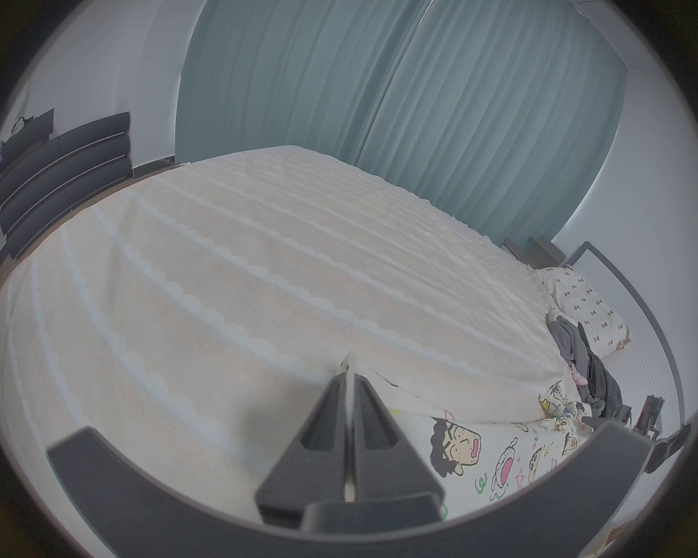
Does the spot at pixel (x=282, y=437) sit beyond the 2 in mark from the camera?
Yes
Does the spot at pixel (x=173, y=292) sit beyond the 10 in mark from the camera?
No
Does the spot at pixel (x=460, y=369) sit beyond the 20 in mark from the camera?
No
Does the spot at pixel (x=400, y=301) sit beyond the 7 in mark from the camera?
Yes
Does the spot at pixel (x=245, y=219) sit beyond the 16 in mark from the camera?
No
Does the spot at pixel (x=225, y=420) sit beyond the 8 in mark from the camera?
No
